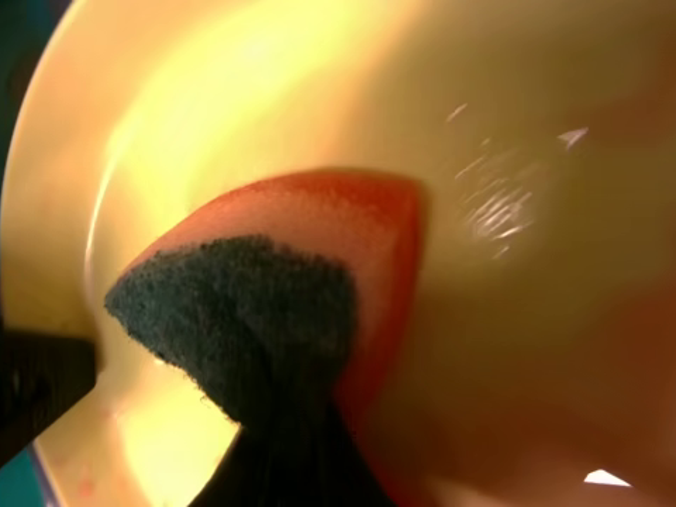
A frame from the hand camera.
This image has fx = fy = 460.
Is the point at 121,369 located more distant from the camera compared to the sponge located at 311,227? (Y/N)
Y.
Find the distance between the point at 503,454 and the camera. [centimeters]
Approx. 9.9cm.
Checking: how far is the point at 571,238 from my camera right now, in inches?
Approx. 3.4in.
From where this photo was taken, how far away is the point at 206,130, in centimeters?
Approx. 10.3cm.
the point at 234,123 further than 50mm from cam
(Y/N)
Y.
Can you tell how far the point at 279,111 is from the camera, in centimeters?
Approx. 9.9cm.
